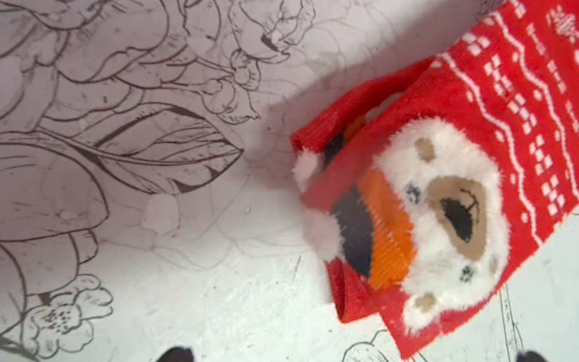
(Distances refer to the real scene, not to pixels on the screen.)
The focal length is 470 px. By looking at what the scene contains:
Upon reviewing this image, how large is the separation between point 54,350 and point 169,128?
69 mm

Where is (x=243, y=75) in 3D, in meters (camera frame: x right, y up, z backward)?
(-0.015, 0.034, -0.159)

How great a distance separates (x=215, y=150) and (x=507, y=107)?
0.337 ft

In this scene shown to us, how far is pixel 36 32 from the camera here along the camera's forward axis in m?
0.142

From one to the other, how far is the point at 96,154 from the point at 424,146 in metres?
0.100

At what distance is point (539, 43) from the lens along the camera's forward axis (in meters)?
0.164

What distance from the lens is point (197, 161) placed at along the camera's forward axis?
0.160 metres

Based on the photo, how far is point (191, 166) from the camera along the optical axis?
160 mm

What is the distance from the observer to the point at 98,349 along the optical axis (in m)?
0.162

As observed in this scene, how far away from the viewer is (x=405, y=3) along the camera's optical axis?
171 millimetres

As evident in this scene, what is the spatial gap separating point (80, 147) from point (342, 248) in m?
0.083

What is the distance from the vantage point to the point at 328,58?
6.55 inches

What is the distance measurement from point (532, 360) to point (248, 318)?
0.341ft

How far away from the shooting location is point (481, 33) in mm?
154

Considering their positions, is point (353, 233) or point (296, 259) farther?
point (296, 259)

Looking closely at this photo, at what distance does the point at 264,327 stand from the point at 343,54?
0.095 metres

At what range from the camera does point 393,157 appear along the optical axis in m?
0.144

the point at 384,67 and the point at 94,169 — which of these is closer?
the point at 94,169

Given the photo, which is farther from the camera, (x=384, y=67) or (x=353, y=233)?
(x=384, y=67)

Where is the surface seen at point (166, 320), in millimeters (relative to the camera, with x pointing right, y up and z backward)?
(-37, -40, -166)

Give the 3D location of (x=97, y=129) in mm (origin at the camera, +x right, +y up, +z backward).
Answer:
(-56, 16, -151)
